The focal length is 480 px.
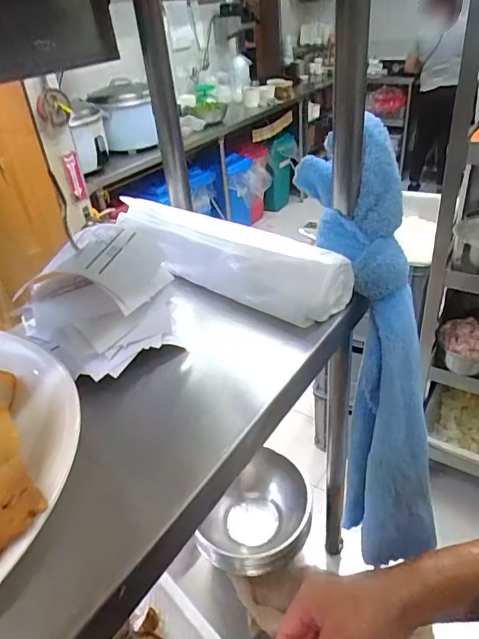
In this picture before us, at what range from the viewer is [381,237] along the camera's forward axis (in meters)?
0.407

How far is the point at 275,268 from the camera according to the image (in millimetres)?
390

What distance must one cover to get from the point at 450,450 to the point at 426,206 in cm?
83.7

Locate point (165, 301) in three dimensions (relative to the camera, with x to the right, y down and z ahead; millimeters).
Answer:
(-57, -14, 371)

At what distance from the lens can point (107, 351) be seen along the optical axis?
0.341 m

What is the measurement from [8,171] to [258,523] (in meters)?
1.649

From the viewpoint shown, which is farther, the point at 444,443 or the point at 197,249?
the point at 444,443

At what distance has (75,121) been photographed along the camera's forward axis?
2.497 meters

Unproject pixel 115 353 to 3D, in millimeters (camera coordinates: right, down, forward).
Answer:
(-89, 25, 344)

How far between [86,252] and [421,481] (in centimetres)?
41.1

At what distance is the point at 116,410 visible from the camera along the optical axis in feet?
1.156

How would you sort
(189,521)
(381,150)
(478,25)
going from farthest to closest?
(478,25), (381,150), (189,521)

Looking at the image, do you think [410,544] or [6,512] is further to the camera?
[410,544]

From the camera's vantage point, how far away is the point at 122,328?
0.345 metres

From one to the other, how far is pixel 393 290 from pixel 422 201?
1400mm

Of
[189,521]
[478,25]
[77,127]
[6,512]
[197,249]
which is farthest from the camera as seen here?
[77,127]

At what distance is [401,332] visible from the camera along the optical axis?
0.419 meters

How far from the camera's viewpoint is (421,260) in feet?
7.229

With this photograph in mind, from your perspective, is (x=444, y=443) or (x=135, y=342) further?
(x=444, y=443)

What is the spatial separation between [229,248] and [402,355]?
18.1 centimetres

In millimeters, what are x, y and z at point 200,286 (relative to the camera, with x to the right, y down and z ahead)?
(-37, -31, 452)

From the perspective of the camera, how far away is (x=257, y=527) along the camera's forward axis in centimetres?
71.2

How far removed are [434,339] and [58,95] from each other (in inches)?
67.75
